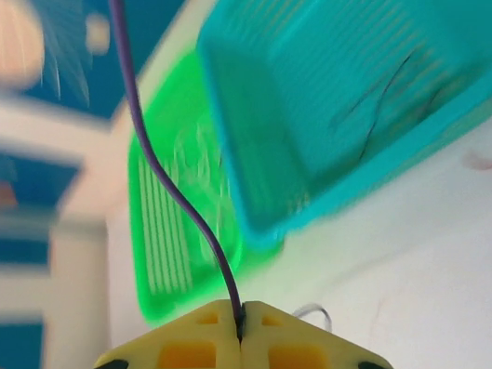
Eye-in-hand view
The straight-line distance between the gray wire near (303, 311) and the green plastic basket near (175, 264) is 9.6in.
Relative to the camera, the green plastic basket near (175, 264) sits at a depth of 23.0in.
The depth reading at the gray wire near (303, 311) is 16.4in.
